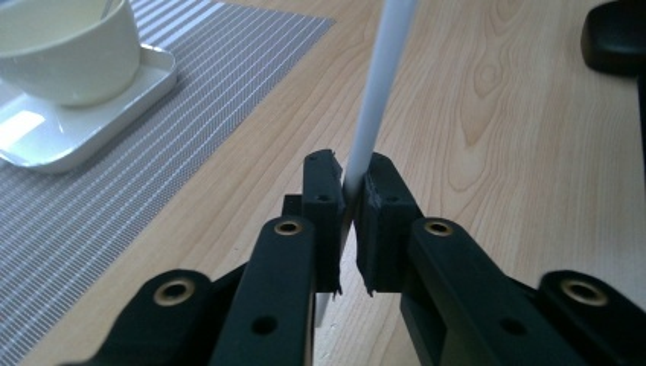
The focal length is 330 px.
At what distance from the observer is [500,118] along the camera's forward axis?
24.3 centimetres

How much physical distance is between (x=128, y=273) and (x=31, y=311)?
0.173 ft

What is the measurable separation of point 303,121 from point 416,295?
0.654 feet

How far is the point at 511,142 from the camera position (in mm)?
228

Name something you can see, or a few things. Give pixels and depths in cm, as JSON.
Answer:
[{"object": "white stick", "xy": [378, 92], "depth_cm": 7.8}]

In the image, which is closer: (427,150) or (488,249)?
(488,249)

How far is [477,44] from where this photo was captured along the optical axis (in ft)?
0.992

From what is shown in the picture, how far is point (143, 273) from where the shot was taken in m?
0.191

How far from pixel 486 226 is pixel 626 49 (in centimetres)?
19.3

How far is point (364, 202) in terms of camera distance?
0.297 ft

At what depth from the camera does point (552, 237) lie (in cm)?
18.3

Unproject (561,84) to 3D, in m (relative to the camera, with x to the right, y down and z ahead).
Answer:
(0.188, -0.078, 0.259)

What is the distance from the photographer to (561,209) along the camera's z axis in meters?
0.193

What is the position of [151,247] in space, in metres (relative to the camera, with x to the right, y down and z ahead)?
(-0.105, 0.039, 0.201)

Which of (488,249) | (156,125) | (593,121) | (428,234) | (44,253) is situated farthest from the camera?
(156,125)

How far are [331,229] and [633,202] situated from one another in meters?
0.210

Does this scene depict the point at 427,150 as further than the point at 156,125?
No

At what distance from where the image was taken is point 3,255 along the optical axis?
0.206m
